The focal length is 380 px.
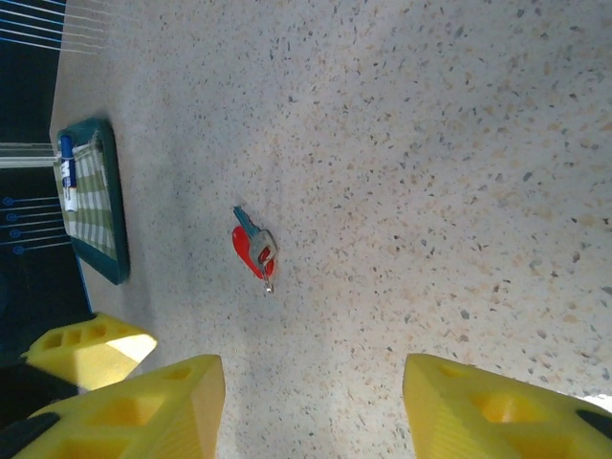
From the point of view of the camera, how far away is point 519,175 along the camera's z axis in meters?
0.129

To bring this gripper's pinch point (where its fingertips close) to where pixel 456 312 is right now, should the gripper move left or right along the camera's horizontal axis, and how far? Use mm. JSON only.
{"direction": "right", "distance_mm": 60}

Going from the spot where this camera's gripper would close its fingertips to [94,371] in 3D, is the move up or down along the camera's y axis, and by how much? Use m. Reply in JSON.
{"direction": "down", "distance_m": 0.046}

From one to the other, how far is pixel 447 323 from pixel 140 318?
44.6 centimetres

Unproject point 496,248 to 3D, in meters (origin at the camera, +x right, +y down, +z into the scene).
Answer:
(0.071, 0.006, 0.139)

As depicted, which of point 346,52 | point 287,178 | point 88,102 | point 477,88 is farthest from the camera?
point 88,102

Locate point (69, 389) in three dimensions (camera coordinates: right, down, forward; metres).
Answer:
(-0.141, 0.092, 0.219)

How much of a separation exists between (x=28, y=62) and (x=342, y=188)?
0.698 meters

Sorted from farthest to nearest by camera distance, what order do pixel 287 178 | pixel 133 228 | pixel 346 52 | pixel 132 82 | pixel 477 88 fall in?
1. pixel 133 228
2. pixel 132 82
3. pixel 287 178
4. pixel 346 52
5. pixel 477 88

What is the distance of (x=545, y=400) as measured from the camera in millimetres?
66

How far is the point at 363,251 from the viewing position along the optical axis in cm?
18.8

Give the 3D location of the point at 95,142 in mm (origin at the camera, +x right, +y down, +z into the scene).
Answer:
(-273, -117, 477)

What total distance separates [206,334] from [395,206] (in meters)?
0.244

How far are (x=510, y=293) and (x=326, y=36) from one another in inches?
5.69

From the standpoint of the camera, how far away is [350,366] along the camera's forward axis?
0.680ft

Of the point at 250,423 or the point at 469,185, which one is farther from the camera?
the point at 250,423

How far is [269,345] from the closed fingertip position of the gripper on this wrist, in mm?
181

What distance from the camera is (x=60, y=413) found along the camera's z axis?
6.5cm

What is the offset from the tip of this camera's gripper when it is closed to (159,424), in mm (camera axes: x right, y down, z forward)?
(-26, -3, -32)

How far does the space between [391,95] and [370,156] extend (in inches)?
1.12

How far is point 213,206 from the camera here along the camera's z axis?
29.7cm

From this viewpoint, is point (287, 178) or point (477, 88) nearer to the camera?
point (477, 88)

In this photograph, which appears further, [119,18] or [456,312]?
[119,18]

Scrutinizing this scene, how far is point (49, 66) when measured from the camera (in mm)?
639

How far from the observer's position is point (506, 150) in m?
0.131

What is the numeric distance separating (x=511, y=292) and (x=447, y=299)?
0.027m

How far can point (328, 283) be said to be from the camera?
211 mm
